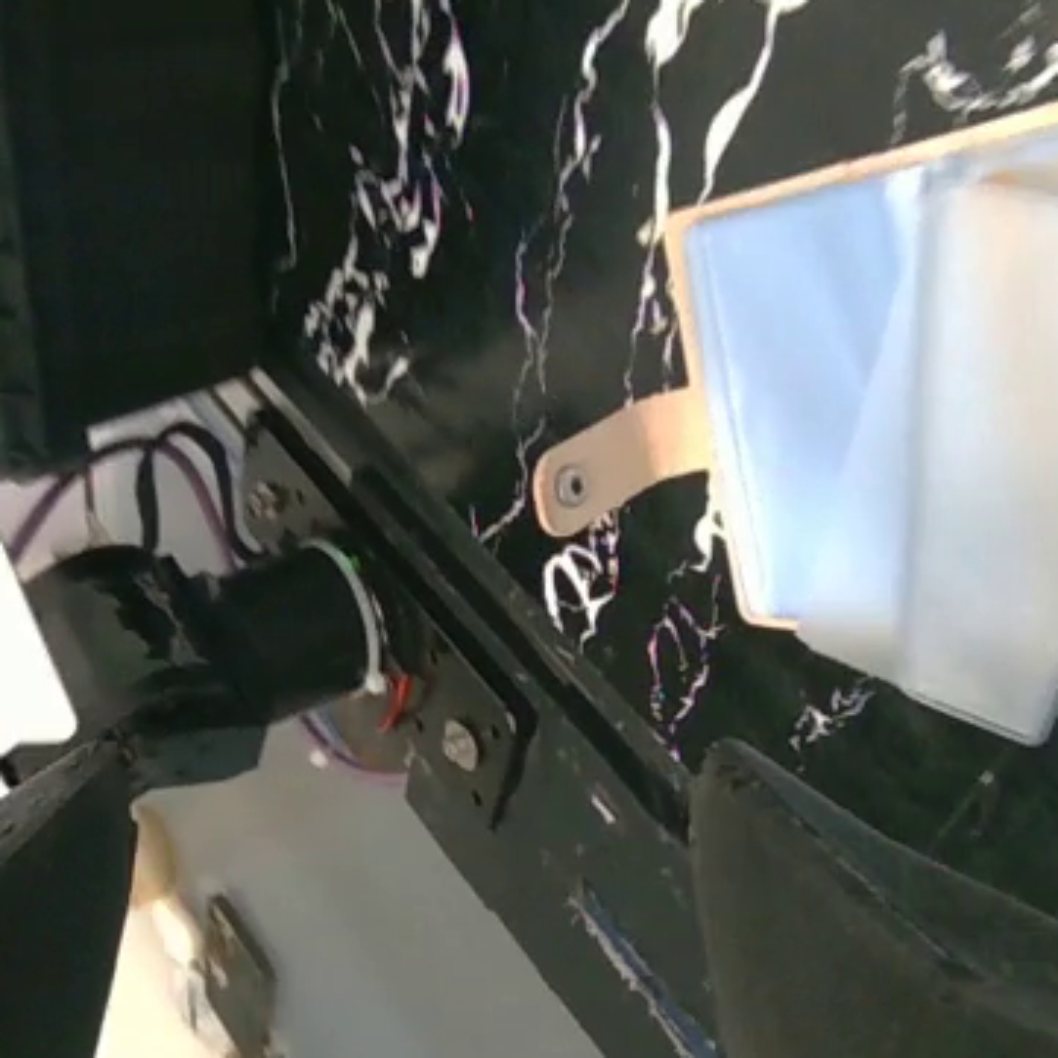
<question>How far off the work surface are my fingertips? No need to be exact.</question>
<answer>The drop is 16 cm.</answer>
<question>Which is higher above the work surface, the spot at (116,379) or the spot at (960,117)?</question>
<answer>The spot at (116,379) is higher.</answer>
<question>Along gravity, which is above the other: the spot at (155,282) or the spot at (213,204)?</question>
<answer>The spot at (155,282) is higher.</answer>
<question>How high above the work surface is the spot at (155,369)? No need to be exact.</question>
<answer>It's 5 cm up.</answer>
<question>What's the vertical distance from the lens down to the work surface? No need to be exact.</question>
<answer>It's 22 cm up.</answer>
